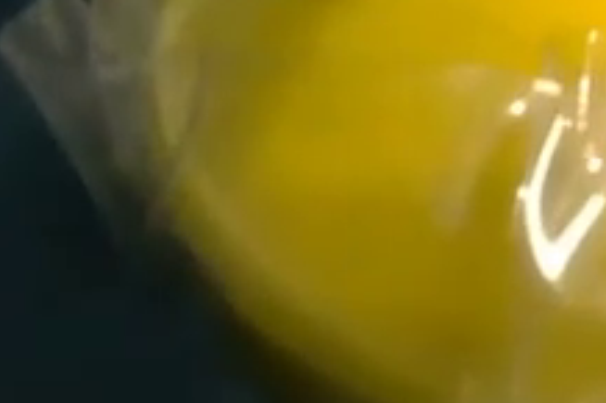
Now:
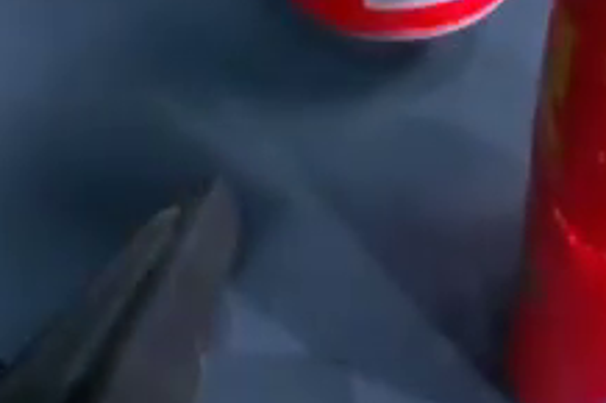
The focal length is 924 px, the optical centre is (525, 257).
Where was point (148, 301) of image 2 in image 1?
on the gripper
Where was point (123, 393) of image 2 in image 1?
on the gripper
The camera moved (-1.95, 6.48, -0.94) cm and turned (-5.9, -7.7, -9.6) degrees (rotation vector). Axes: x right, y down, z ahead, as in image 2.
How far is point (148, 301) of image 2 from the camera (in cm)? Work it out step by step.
Match in image 1: it moves with the camera, so can't triangulate
Depth by eye ≈ 10.0 cm
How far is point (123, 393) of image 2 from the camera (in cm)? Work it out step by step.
Match in image 1: it moves with the camera, so can't triangulate
Depth by eye ≈ 9.2 cm
